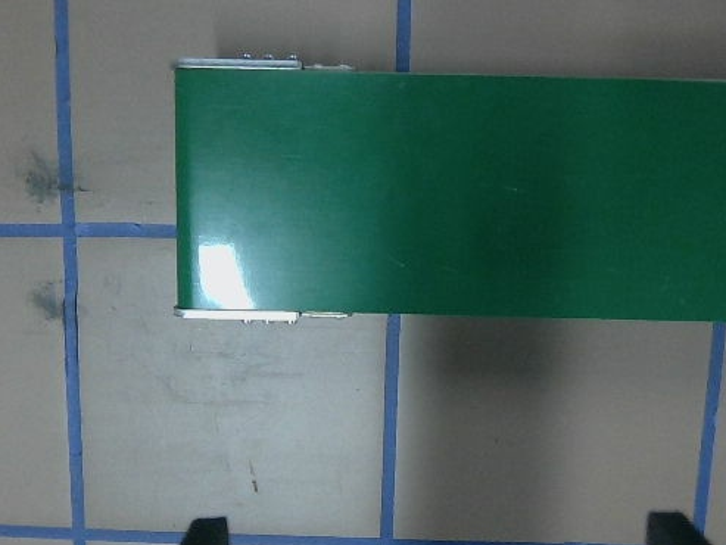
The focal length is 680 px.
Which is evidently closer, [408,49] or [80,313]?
[408,49]

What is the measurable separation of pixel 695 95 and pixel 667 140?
0.03m

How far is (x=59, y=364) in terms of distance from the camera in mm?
522

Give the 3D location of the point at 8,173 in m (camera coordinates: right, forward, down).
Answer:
(-0.259, 0.505, -0.073)

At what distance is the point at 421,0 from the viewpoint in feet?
1.56

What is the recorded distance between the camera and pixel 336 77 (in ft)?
1.35

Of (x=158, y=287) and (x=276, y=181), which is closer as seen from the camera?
(x=276, y=181)

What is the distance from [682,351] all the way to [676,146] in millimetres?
168

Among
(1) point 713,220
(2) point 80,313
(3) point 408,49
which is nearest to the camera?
(1) point 713,220

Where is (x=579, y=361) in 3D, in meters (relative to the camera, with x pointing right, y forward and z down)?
(0.162, 0.503, 0.067)

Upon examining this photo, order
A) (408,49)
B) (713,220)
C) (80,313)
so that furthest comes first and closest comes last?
(80,313)
(408,49)
(713,220)

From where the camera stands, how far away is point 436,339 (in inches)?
19.92

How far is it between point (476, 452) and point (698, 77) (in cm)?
31.7

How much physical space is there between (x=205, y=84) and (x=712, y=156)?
31.1 centimetres

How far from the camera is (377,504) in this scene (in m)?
0.52

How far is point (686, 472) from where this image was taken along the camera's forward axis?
51.0cm

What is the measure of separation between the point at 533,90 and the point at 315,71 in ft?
0.43

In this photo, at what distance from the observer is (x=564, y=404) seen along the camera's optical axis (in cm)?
50.8

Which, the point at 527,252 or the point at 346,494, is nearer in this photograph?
the point at 527,252

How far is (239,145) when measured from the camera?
0.42 meters

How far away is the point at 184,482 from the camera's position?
0.53 meters

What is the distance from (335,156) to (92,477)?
0.32m

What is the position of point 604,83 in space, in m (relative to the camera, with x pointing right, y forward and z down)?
(0.146, 0.407, -0.114)
